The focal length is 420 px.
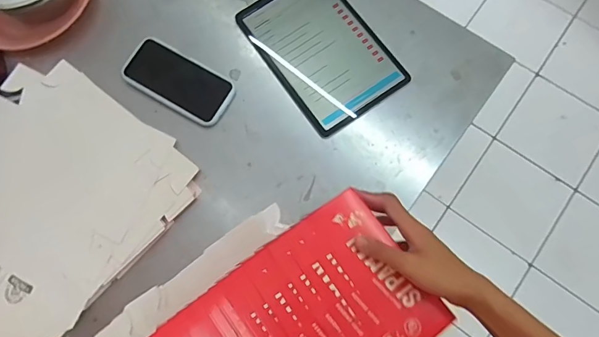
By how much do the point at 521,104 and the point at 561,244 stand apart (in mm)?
504

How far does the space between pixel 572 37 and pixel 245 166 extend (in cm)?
146.4

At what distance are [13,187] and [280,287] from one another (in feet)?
1.370

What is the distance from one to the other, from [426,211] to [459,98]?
84.9 centimetres

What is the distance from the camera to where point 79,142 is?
0.589 m

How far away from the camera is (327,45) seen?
63.8cm

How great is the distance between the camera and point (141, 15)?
0.673 meters

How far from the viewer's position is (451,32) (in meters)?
0.657

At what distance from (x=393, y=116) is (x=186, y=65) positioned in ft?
1.060

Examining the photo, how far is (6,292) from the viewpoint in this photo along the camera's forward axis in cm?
54.0

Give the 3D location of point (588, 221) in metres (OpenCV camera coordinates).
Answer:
(0.933, 0.168, 1.424)

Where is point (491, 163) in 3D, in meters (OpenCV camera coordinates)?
(0.651, -0.018, 1.471)

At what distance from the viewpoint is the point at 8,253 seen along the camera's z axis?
552 mm

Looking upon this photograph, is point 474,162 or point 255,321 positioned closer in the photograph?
point 255,321

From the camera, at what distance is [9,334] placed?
52.8cm

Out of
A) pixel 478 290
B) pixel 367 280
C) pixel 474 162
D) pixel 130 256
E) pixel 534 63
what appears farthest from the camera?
pixel 534 63

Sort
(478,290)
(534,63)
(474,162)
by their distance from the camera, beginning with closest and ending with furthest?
(478,290), (474,162), (534,63)

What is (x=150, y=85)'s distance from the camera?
61.8cm

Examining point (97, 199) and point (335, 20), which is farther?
point (335, 20)

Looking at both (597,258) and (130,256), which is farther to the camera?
(597,258)

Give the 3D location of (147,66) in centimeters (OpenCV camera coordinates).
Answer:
(-23.5, -15.8, 62.1)

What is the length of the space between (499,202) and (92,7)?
1380mm

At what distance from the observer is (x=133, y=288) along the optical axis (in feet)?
1.859
